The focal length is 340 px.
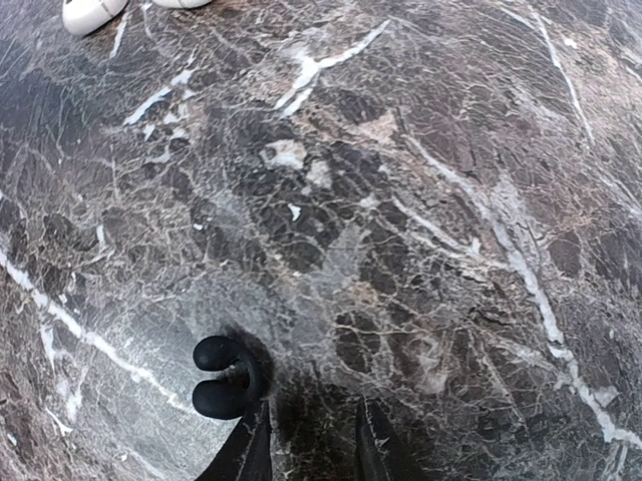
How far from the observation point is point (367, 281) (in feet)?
0.358

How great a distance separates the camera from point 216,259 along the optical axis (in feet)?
0.380

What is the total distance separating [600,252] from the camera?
0.101 meters

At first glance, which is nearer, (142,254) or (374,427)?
(374,427)

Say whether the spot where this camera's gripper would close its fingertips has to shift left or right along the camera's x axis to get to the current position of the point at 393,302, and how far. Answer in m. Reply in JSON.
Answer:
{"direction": "right", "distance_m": 0.026}

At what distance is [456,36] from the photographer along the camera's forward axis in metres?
0.128

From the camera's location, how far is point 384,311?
0.106m

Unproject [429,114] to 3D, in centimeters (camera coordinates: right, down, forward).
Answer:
(4.5, -4.8, 12.0)

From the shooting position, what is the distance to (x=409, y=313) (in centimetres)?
10.6

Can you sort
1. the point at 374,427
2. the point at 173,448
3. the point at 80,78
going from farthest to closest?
the point at 80,78 > the point at 173,448 > the point at 374,427

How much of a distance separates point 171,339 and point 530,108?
16.8 cm

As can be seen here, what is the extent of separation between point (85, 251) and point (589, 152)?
8.55 inches

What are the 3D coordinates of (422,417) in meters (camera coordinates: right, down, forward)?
(0.036, 0.057, 0.097)

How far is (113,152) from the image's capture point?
0.131 m

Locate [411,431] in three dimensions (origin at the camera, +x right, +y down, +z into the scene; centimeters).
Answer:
(3.3, 6.2, 9.7)

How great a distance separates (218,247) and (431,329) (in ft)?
0.253

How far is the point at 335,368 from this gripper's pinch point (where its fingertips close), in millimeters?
17

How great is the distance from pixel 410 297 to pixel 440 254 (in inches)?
0.70

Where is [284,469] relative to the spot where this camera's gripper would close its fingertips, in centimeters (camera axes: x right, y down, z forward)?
(-0.9, 2.5, 0.4)

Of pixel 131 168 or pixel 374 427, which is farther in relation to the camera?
pixel 131 168

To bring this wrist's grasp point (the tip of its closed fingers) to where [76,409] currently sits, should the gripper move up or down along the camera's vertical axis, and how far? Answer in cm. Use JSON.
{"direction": "down", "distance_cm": 1.8}

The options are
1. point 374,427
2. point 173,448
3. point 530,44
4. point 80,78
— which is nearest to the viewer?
point 374,427

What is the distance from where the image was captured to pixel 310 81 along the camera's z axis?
128 mm

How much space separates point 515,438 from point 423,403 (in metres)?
0.039

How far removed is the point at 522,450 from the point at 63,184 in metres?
0.220

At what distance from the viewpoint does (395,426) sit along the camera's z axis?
0.321ft

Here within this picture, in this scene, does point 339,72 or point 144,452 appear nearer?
point 144,452
